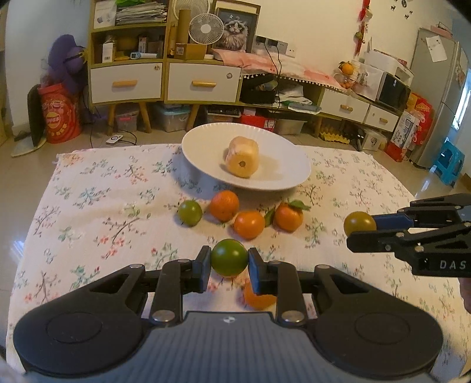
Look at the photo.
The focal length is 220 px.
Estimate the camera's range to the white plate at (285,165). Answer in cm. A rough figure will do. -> It's roughly 37 centimeters from the lens.
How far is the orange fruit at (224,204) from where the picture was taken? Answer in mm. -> That's 261 millimeters.
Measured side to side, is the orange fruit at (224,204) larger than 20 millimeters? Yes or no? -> yes
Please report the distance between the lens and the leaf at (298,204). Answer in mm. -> Around 272 millimeters.
